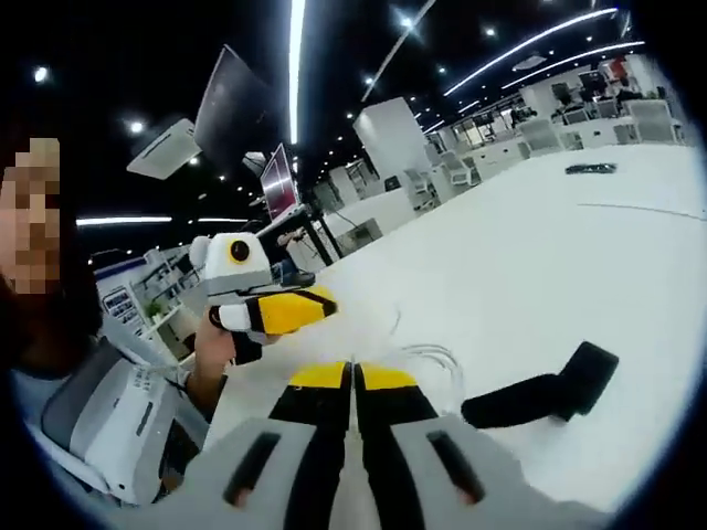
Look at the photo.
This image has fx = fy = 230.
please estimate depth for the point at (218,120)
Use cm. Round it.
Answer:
71 cm
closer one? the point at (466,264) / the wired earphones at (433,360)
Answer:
the wired earphones at (433,360)
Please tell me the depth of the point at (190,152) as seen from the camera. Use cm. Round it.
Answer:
222 cm
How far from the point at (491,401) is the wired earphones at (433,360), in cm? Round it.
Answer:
8 cm
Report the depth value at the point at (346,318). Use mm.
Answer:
299 mm
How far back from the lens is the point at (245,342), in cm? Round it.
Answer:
22 cm
